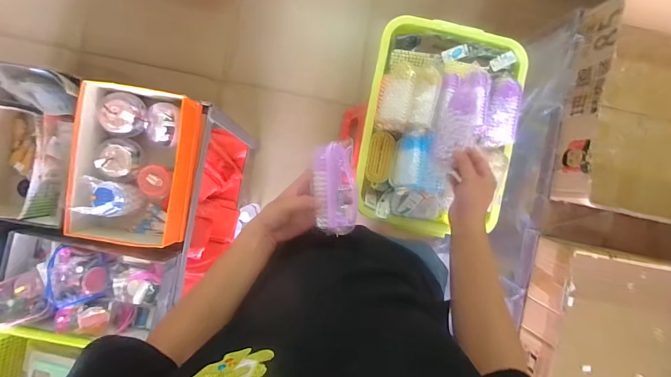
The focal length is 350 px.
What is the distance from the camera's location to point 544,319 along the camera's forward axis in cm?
81.6

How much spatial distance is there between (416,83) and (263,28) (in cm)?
116.0

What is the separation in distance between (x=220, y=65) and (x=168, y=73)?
0.24m

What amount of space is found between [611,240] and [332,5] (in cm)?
137.9

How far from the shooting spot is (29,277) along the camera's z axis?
739mm

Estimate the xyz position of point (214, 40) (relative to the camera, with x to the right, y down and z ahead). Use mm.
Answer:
(-570, -695, 1635)

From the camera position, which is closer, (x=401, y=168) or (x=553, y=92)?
(x=401, y=168)

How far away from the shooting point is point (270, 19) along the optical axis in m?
1.64

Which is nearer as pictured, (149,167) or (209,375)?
(209,375)

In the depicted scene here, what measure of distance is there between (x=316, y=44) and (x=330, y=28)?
0.09 meters

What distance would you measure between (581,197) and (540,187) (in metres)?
0.11

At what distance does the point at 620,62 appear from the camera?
83.3 centimetres

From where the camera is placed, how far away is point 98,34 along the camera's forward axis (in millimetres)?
1520

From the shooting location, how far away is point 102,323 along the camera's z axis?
74.5 cm

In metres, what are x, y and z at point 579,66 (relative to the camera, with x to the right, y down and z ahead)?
(0.579, -0.290, 0.824)

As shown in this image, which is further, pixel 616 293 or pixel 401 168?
pixel 616 293

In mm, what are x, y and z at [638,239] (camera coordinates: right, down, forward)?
(813, 136, 932)

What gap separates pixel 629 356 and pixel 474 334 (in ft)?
2.42

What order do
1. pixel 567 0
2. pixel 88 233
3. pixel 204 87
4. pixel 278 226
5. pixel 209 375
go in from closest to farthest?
pixel 209 375 < pixel 278 226 < pixel 88 233 < pixel 567 0 < pixel 204 87

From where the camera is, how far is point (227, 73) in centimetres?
166.9

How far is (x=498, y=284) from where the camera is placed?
52.4 centimetres

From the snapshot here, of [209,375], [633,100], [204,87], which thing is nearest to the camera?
[209,375]

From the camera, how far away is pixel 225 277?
517mm
